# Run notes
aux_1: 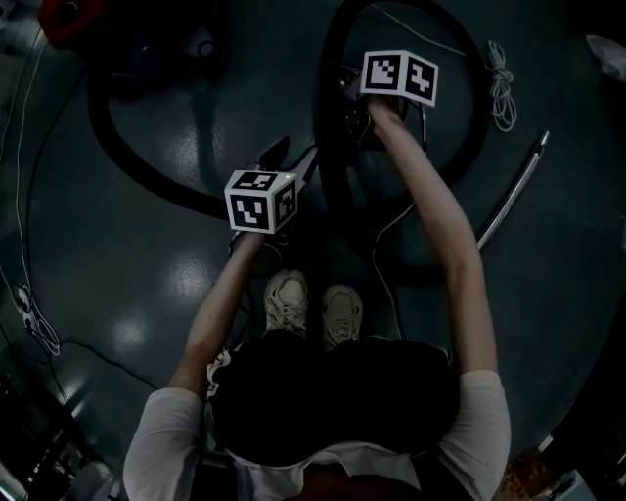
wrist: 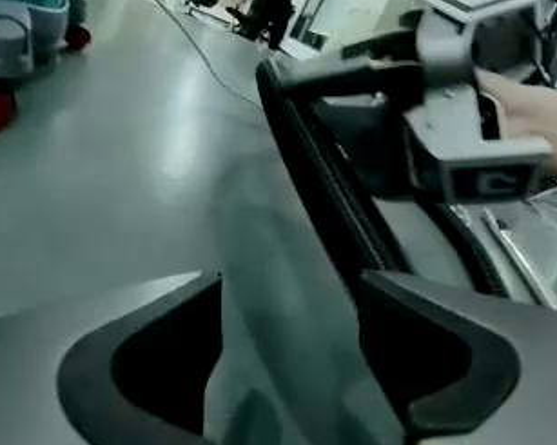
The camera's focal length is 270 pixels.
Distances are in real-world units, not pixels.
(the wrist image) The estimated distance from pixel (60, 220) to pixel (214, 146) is 9 inches.
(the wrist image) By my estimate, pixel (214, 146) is 14 inches from the camera.
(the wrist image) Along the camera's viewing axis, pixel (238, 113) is 19 inches out.
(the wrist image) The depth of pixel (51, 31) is 9 inches.
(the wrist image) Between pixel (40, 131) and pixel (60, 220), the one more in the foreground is pixel (60, 220).
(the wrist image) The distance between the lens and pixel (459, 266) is 17 inches.
